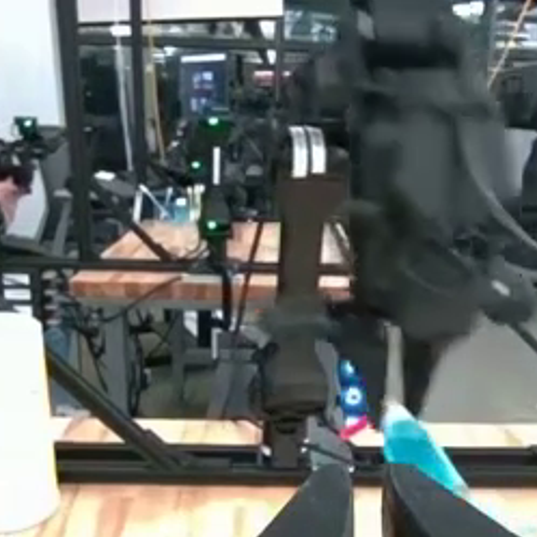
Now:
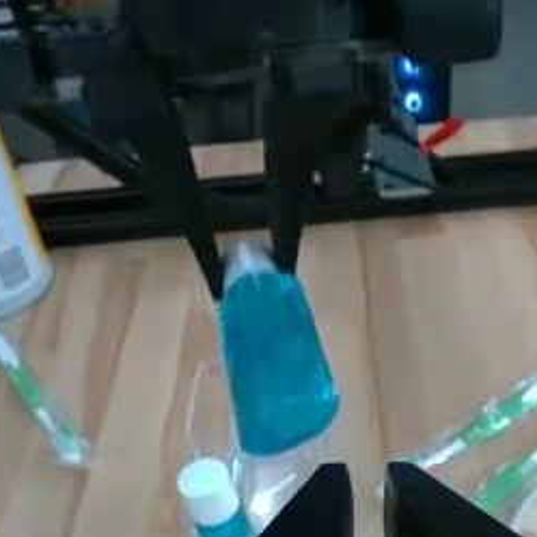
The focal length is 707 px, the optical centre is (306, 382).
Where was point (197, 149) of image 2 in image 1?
[179, 421]
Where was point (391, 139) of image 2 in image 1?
[324, 430]
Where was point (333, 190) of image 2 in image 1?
[278, 462]
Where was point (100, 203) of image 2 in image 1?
[101, 453]
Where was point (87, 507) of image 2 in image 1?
out of view
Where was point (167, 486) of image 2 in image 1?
out of view
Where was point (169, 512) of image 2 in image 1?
out of view
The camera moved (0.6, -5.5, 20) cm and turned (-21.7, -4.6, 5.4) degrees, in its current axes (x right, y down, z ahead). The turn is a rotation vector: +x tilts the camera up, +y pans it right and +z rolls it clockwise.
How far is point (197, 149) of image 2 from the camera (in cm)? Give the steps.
Match in image 1: (179, 421)
Lens distortion: small
Corrected for the turn = (179, 421) rotated by (21.7, 4.6, -5.4) degrees = (224, 156)
Shift in x = 224 − 197 = 27 px
Pixels from centre = 224 − 306 = -82 px
Depth = (focal length × move right − pixels from centre × move ahead) ÷ shift = (707 × 0.6 − (-82) × 20) ÷ 27 = (424.2 − (-1640)) ÷ 27 = 2064.2 ÷ 27 = 76.5 cm
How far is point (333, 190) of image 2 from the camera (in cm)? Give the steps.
Match in image 1: (278, 462)
Lens distortion: small
Corrected for the turn = (278, 462) rotated by (21.7, 4.6, -5.4) degrees = (330, 189)
Shift in x = 330 − 333 = -3 px, too small to triangulate
Depth ≈ 62.2 cm
